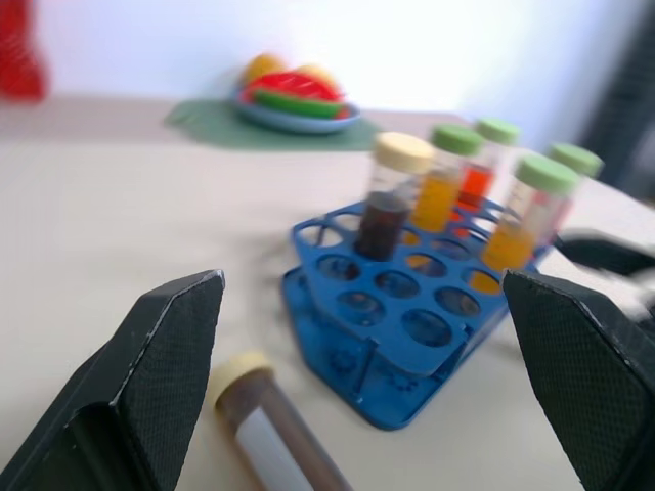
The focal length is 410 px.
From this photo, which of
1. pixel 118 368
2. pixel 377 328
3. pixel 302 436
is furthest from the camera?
pixel 377 328

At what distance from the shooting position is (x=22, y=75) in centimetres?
49.7

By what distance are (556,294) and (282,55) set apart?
70.4cm

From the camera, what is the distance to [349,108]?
0.626 meters

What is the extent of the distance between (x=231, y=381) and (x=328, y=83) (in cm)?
54.0

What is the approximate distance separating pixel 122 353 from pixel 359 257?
0.673 ft

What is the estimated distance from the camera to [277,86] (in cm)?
58.2

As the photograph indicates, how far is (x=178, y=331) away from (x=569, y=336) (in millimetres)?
73

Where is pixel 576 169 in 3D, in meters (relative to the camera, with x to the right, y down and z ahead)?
(0.177, -0.055, 0.287)

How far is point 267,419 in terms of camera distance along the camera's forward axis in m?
0.174

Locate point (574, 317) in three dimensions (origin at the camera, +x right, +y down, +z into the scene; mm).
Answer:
(45, 13, 73)

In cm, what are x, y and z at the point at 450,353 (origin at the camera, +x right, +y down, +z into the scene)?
(6.1, 5.4, 20.1)

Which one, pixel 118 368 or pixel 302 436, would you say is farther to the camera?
pixel 302 436

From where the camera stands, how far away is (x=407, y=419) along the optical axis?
0.692ft

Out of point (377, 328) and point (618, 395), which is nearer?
point (618, 395)

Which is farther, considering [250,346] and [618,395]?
[250,346]

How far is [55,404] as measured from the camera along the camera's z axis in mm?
57

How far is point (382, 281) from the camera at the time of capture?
0.840 ft

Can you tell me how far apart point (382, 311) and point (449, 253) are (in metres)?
0.096

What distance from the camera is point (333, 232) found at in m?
0.300

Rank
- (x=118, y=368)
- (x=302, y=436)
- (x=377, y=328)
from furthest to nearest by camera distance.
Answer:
1. (x=377, y=328)
2. (x=302, y=436)
3. (x=118, y=368)

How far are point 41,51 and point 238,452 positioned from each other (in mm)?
592

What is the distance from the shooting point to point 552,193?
24.1cm
